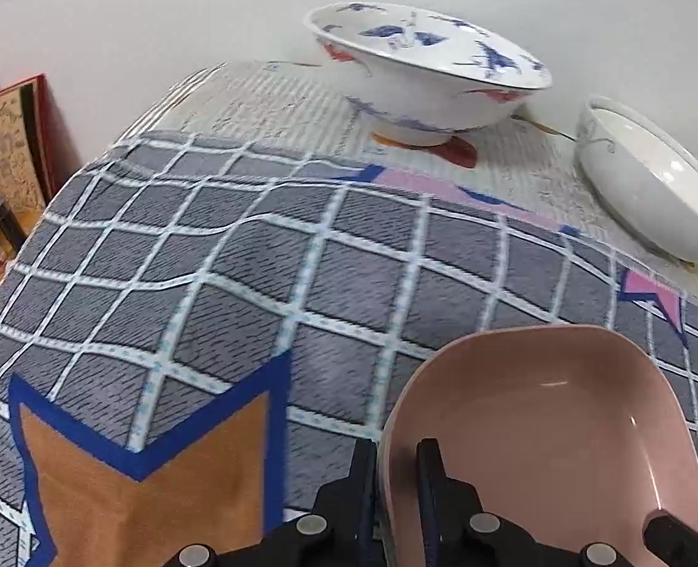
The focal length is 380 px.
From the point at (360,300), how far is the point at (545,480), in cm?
10.7 cm
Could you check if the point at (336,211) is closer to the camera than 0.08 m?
no
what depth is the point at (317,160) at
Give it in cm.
23.5 cm
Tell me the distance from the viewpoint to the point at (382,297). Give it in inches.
6.4 in
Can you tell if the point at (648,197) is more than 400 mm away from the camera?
no
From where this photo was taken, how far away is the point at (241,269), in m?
0.156 m
